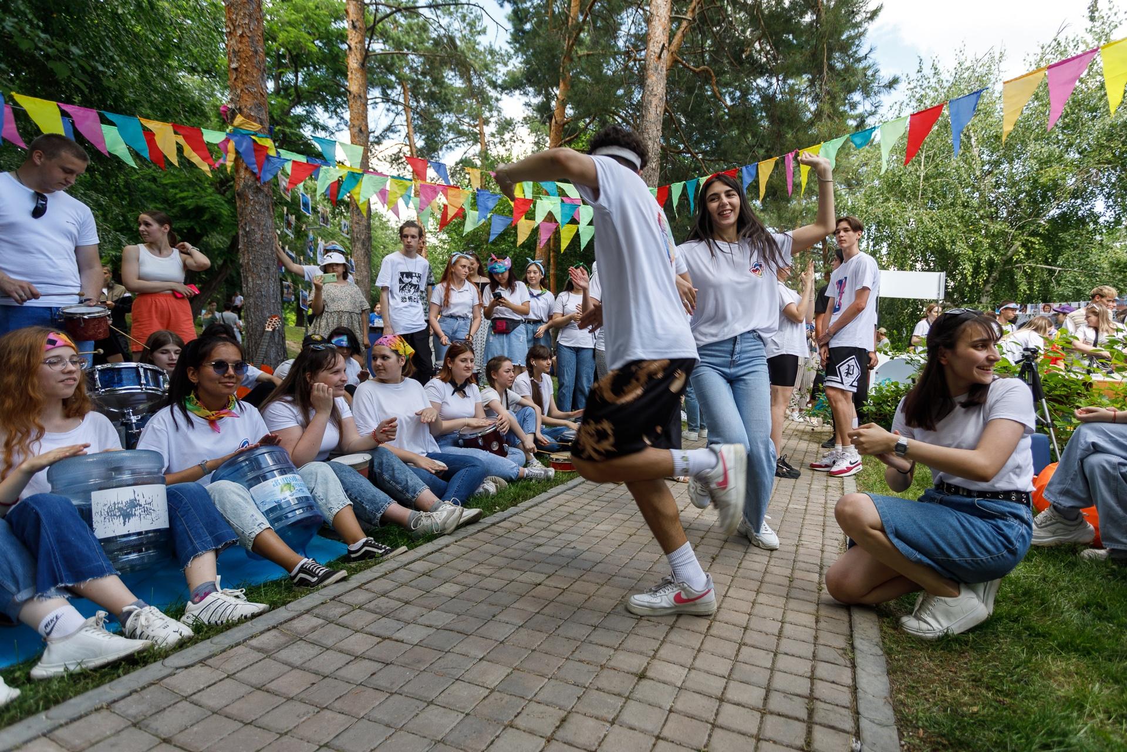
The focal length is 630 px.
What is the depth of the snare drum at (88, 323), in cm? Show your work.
Opposite edges: (64, 323), (110, 323)
Real size ≈ 29.7 cm
Size in pixels = 110 − 64 = 46 px
Depth = focal length × real size / size in pixels = 630 × 29.7 / 46 = 406.8 cm
